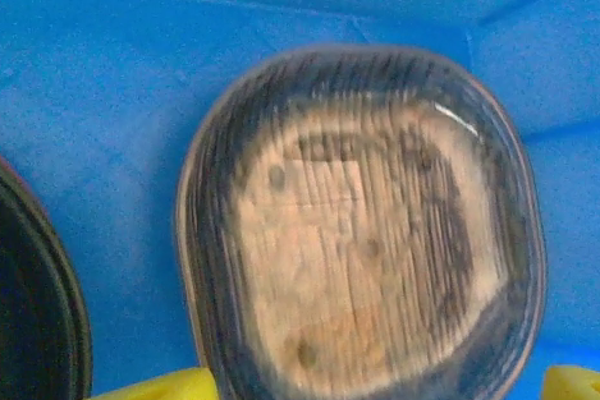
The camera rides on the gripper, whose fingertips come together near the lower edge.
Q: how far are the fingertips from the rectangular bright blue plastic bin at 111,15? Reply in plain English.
Straight-line range from the fingertips to the rectangular bright blue plastic bin at 111,15: 0.147 metres.
